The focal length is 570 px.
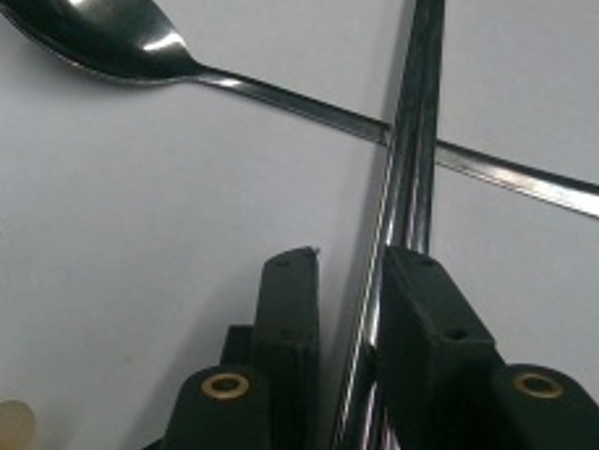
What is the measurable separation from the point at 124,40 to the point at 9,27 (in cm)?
3.4

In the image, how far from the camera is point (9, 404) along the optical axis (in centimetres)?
10.2

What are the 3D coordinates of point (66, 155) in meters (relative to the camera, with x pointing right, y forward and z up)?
(-0.054, 0.133, 0.016)

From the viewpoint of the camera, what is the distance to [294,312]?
3.17 inches

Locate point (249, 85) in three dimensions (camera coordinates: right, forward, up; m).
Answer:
(-0.013, 0.150, 0.036)

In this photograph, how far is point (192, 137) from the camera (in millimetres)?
141

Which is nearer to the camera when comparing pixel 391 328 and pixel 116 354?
pixel 391 328

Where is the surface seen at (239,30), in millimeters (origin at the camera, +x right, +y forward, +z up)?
(-17, 161, 54)

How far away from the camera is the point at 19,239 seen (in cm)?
12.1

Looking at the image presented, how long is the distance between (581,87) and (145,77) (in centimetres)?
12.4

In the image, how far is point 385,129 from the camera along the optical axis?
15.0 cm

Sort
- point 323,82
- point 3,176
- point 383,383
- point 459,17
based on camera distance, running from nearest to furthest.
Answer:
point 383,383
point 3,176
point 323,82
point 459,17

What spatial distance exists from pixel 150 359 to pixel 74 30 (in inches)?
3.09

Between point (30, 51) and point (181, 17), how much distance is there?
0.041 m

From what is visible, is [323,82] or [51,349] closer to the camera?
[51,349]

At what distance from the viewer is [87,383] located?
108 millimetres

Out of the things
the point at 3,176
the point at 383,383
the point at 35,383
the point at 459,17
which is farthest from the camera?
the point at 459,17

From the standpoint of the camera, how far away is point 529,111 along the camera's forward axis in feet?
0.531

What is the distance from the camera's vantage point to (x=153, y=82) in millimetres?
144

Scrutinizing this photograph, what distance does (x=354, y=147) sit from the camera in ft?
0.479

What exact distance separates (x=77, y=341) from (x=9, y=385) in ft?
0.047

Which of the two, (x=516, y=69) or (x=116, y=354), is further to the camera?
(x=516, y=69)

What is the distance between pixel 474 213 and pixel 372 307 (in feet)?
0.135
